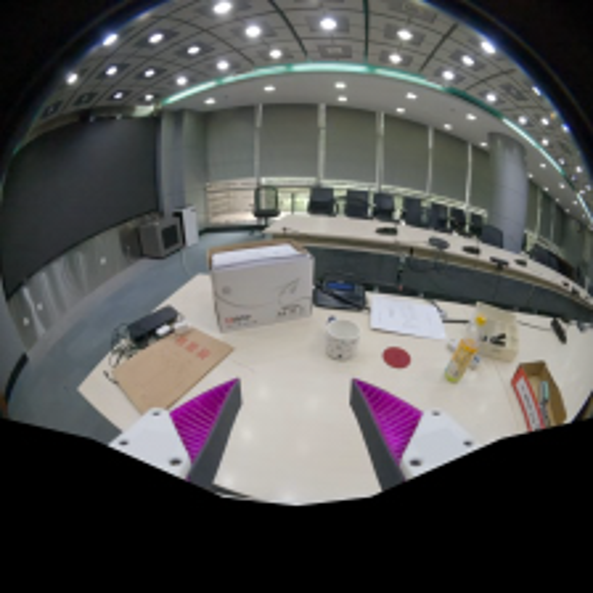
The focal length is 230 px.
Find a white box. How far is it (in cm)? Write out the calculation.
Location: (260, 281)
Edges: (212, 293), (309, 279)
Apparent span = √((309 - 212)² + (293 - 279)²) = 98 px
True span ≈ 30.1 cm
Distance = focal length · true span / apparent span = 230 · 30.1 / 98 = 70.6 cm
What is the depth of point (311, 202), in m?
4.364
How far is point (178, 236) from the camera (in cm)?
374.5
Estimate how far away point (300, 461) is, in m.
0.366
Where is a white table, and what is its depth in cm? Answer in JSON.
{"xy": [292, 398], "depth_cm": 51.2}
